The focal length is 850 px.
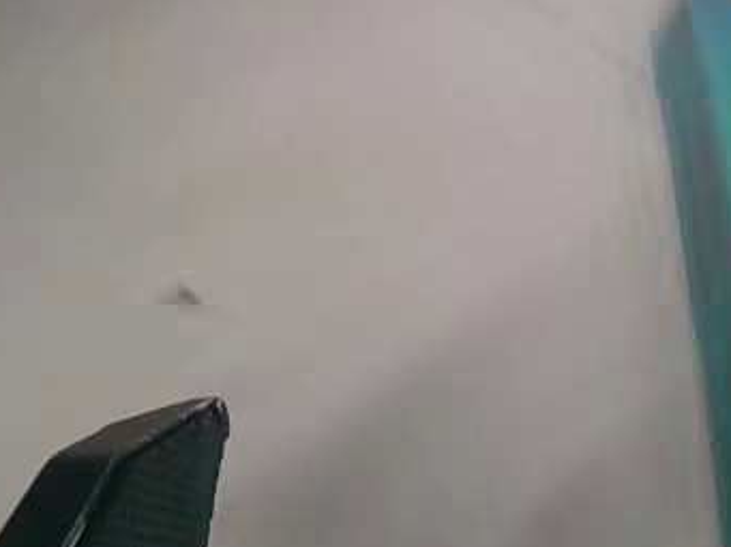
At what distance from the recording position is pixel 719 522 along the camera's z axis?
0.198m

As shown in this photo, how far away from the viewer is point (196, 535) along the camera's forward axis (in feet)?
0.301

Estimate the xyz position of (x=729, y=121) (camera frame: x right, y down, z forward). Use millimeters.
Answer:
(115, -48, 263)

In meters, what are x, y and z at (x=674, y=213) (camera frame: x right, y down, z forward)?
(0.102, -0.020, 0.275)

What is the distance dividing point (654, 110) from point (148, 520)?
278 millimetres

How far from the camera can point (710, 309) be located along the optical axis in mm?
234

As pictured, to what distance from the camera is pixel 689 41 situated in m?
0.301

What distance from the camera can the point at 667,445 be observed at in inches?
8.31

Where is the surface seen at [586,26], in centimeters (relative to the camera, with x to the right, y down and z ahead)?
(8.8, -9.8, 33.9)

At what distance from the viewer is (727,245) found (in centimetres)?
23.2

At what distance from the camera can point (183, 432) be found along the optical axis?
0.090 metres

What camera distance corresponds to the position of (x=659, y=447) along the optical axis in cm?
21.1

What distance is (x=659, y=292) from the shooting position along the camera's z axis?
0.249 metres
